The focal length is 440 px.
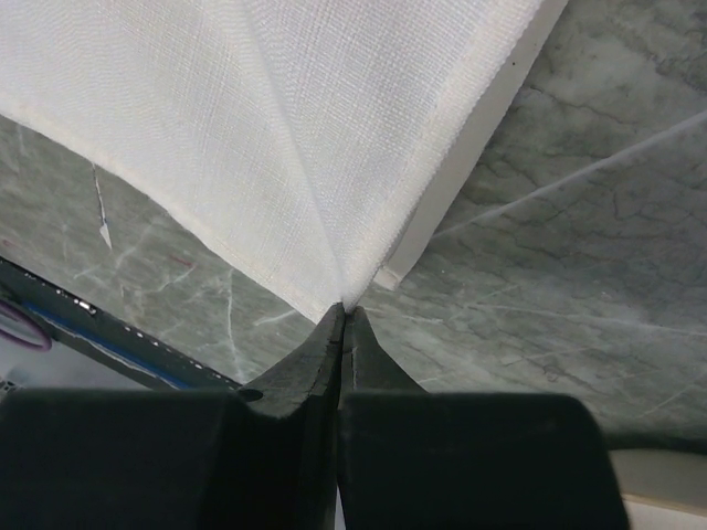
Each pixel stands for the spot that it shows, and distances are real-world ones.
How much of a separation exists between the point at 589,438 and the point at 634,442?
222mm

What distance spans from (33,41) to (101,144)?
3.9 centimetres

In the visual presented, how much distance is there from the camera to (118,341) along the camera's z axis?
370mm

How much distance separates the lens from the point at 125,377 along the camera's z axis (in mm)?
430

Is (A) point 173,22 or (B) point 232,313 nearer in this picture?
(A) point 173,22

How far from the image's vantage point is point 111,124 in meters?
0.164

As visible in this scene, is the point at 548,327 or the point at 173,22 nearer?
the point at 173,22

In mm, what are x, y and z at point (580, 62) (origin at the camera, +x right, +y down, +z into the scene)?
(52, -48, 103)

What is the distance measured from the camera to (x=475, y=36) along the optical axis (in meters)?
0.094

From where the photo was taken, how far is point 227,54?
0.399 feet

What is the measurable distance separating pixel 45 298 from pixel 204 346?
0.526ft

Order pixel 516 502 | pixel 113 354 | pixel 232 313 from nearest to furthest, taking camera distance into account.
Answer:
pixel 516 502
pixel 232 313
pixel 113 354

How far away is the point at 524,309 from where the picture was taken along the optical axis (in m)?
0.170

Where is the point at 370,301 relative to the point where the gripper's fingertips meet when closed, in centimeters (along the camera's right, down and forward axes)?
(0.9, 0.0, 5.3)

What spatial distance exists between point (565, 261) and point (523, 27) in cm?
8.1

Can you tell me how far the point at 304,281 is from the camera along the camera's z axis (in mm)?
171

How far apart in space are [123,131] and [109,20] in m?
0.044

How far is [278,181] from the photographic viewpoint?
14.4 centimetres

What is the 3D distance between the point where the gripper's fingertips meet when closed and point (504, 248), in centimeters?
6.0

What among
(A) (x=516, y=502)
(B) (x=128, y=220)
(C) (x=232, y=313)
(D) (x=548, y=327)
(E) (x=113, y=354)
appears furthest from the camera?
(E) (x=113, y=354)

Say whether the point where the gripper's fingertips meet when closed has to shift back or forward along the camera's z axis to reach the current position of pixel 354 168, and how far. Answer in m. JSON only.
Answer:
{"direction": "back", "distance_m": 0.025}

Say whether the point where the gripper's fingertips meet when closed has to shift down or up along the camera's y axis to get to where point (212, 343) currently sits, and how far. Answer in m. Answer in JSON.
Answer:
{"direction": "down", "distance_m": 0.039}

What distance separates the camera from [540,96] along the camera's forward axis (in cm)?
11.2

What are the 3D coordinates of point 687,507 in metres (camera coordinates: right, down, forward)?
(0.124, 0.093, 0.164)

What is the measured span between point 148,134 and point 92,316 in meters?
0.254

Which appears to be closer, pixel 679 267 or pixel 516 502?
pixel 516 502

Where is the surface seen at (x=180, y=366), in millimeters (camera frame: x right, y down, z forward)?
(-150, 86, 358)
